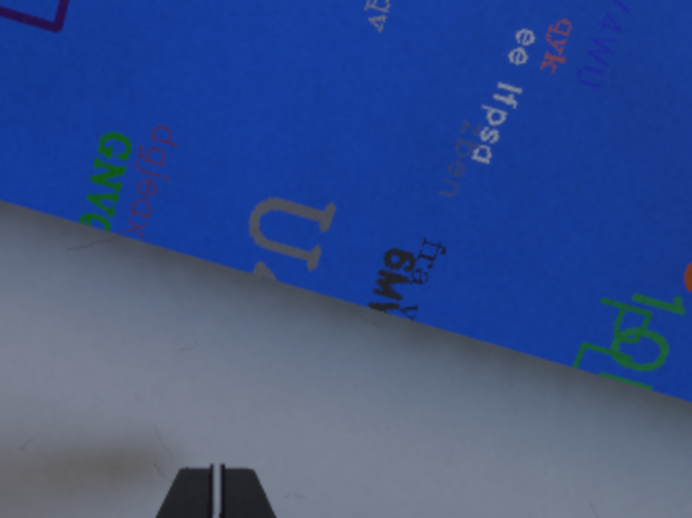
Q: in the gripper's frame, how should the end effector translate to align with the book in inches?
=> 0.4 right, 2.5 up
